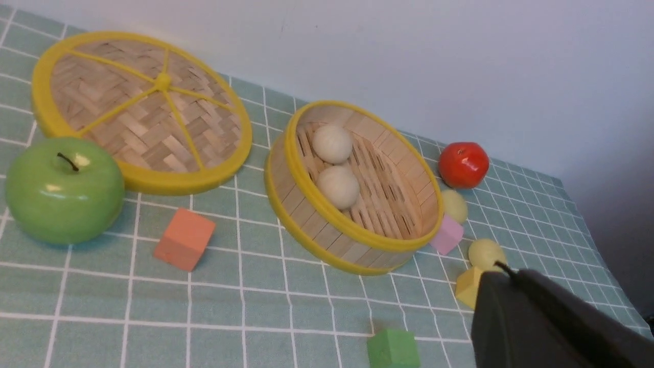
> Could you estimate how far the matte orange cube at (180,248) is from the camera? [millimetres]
390 millimeters
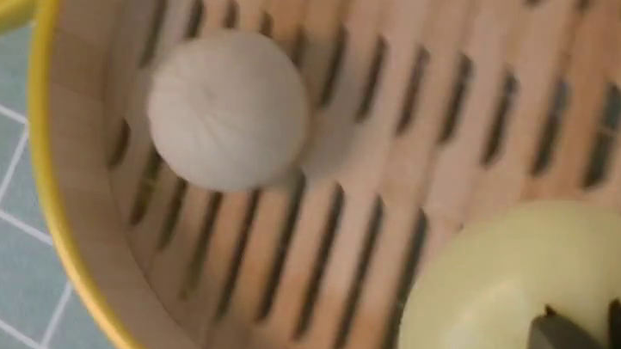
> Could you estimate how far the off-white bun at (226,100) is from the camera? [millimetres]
231 millimeters
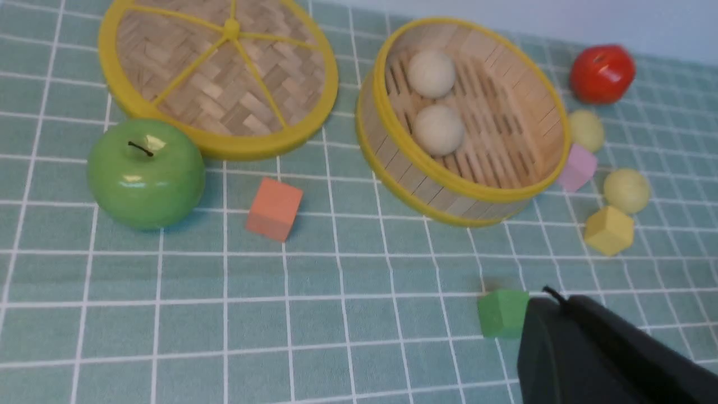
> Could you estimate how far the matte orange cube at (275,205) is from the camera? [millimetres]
407 millimeters
